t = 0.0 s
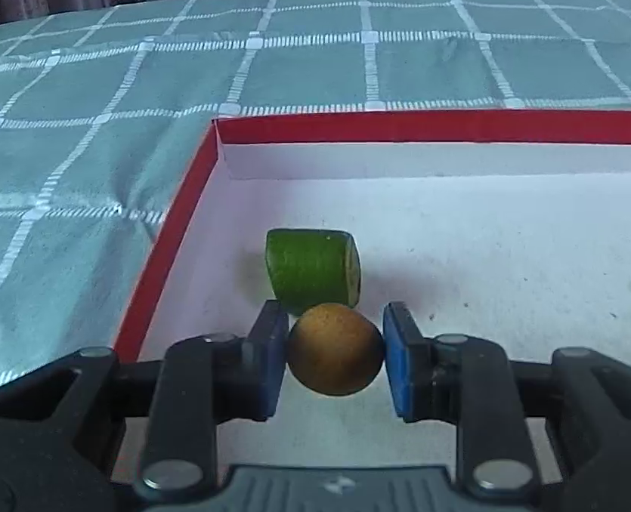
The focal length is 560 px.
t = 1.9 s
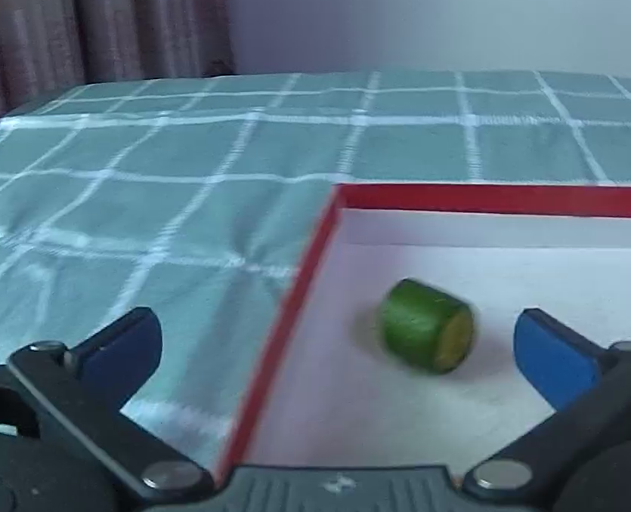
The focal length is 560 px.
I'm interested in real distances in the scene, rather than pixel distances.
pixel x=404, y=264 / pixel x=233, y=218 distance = 4.4 inches
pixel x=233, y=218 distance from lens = 13.4 inches
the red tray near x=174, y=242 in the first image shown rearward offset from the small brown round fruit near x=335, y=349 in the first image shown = 3.1 inches
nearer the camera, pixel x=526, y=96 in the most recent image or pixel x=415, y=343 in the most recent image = pixel x=415, y=343 in the most recent image
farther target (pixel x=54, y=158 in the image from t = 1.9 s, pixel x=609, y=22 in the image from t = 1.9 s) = pixel x=609, y=22 in the image from t = 1.9 s
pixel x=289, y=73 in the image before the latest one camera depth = 15.0 inches
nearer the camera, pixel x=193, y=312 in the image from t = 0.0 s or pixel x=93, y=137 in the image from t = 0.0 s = pixel x=193, y=312 in the image from t = 0.0 s
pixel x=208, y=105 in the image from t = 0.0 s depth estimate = 13.9 inches
